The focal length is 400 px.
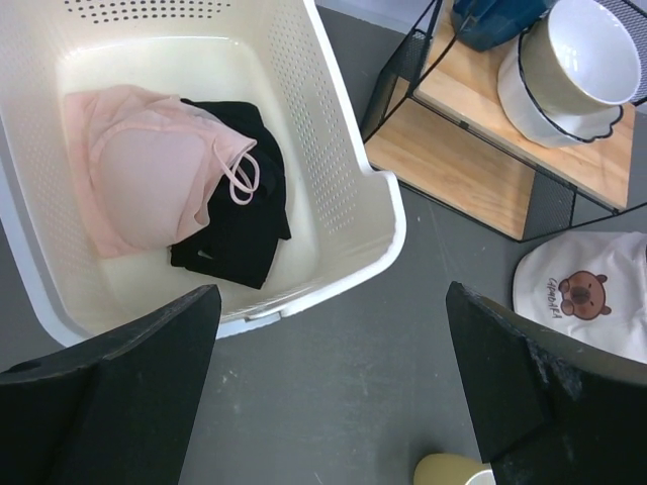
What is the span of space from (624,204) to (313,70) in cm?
38.1

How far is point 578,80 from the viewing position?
0.359 meters

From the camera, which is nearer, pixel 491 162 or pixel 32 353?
pixel 32 353

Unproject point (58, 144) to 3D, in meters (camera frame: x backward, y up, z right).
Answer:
(-0.379, 0.095, -0.263)

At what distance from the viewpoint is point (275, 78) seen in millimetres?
481

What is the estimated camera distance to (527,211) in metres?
0.606

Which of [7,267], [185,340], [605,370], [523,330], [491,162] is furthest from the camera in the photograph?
[491,162]

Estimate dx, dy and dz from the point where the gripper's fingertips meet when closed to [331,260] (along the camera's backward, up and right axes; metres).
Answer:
(-0.294, 0.000, 0.002)

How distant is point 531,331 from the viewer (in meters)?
0.095

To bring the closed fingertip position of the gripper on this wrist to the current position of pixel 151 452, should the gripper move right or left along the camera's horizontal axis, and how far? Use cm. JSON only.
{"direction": "left", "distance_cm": 4.4}

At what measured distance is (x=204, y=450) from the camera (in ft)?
1.361

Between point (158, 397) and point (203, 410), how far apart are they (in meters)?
0.364

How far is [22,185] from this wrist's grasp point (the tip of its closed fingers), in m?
0.248

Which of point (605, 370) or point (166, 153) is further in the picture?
point (166, 153)

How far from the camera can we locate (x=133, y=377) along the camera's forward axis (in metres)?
0.087

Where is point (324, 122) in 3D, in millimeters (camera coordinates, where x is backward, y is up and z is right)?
(-402, 123, -5)

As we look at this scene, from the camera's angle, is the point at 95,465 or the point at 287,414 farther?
the point at 287,414

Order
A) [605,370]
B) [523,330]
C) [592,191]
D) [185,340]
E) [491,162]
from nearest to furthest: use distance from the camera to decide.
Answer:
[605,370]
[523,330]
[185,340]
[592,191]
[491,162]

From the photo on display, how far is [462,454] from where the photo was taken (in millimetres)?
507

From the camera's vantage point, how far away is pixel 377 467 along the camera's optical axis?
46.8 cm

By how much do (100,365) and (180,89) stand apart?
46.8 cm

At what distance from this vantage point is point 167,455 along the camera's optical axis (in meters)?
0.104

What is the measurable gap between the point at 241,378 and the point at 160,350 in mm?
367

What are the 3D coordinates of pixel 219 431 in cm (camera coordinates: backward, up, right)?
(-42.3, -20.4, -11.7)

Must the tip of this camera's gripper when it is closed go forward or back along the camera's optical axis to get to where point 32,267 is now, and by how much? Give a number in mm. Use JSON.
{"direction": "forward", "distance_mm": 88}

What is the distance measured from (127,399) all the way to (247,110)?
1.411ft

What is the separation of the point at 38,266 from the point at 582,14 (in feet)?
1.657
